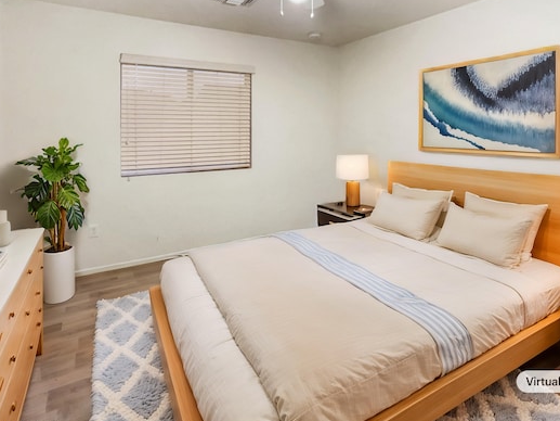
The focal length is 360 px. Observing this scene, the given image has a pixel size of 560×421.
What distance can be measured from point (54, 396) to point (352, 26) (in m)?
3.98

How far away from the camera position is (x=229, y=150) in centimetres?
430

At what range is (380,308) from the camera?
71.3 inches

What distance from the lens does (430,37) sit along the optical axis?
339cm

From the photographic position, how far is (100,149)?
364 centimetres

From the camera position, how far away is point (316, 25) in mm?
3749

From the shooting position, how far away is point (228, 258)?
2.51 m

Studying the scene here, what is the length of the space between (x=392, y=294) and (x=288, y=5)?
270cm

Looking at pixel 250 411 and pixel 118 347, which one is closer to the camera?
pixel 250 411

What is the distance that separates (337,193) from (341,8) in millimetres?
2491

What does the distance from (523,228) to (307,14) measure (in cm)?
268

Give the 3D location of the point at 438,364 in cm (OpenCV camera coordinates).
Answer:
(71, 68, 160)

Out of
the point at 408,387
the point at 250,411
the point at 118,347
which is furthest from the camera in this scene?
the point at 118,347

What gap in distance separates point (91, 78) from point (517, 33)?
3.80 meters

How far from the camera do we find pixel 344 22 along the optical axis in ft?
11.8

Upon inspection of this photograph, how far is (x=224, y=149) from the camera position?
4.27 metres

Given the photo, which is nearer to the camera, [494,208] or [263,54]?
[494,208]

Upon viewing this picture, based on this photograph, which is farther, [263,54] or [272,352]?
[263,54]

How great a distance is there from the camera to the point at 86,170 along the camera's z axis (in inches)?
142

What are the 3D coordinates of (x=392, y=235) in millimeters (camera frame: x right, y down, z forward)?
(985, 218, 3102)

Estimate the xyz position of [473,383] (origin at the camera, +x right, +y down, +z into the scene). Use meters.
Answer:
(0.93, 0.83, 1.72)

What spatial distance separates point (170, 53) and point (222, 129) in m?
0.96

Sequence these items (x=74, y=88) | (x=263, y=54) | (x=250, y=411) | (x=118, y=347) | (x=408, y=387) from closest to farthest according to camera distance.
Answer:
(x=250, y=411) < (x=408, y=387) < (x=118, y=347) < (x=74, y=88) < (x=263, y=54)
